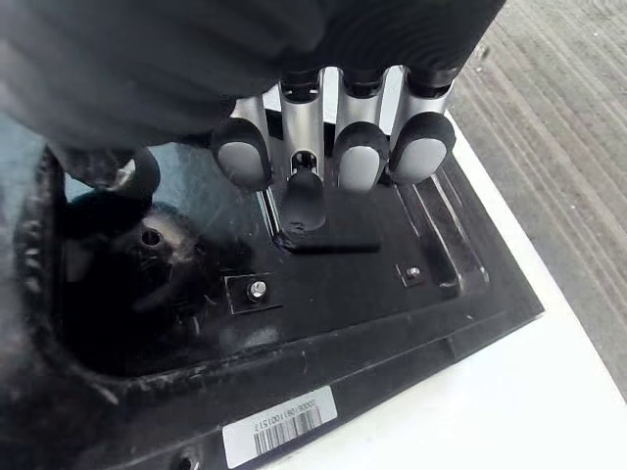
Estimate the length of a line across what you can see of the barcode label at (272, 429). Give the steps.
Actual span ≈ 4.7 cm
Edges: (224, 449), (335, 404)
Apparent span = √((335 - 224)² + (449 - 404)²) = 120 px
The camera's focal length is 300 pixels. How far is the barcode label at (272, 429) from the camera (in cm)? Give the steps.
Depth = focal length × actual span / apparent span = 300 × 4.7 / 120 = 11.8 cm
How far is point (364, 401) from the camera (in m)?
0.14
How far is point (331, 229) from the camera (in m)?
0.19
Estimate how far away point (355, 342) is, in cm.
13.5
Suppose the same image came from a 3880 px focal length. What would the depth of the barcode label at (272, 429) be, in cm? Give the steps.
Depth = focal length × actual span / apparent span = 3880 × 4.7 / 120 = 152.0 cm
